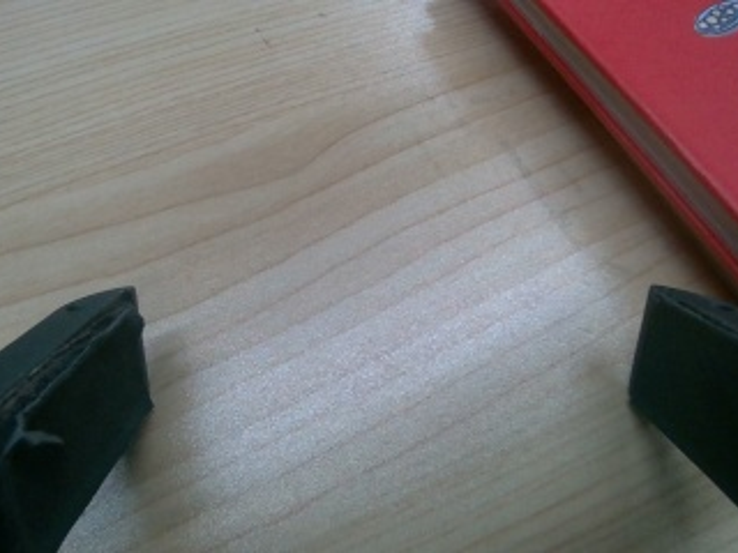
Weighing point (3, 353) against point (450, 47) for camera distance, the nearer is point (3, 353).
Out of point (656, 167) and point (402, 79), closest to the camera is point (656, 167).
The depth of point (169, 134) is 12.3 centimeters.
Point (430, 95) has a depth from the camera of 13.1 centimeters.
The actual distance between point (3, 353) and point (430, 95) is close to 11.0 centimeters.
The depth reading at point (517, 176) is 12.1 centimeters.
